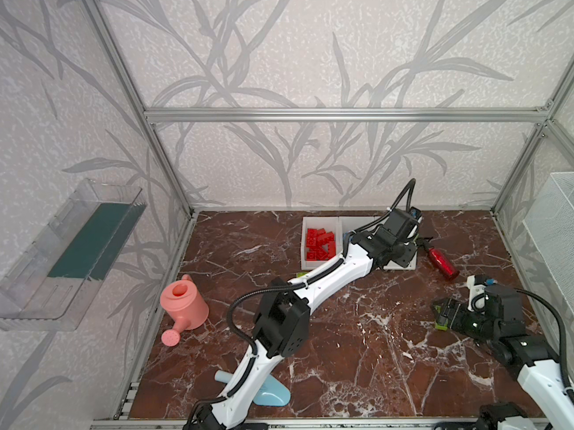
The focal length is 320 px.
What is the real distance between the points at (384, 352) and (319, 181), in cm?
62.2
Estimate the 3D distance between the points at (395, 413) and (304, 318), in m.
0.43
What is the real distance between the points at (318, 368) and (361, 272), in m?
0.35
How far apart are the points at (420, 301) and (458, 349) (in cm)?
16.4
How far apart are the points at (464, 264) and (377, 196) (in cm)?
39.7
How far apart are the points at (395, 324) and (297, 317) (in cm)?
47.7
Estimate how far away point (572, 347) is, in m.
0.91
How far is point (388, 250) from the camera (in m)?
0.69
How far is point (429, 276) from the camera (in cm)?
104.7
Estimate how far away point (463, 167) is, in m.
1.14
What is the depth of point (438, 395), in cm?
81.7
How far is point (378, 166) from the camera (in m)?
1.14
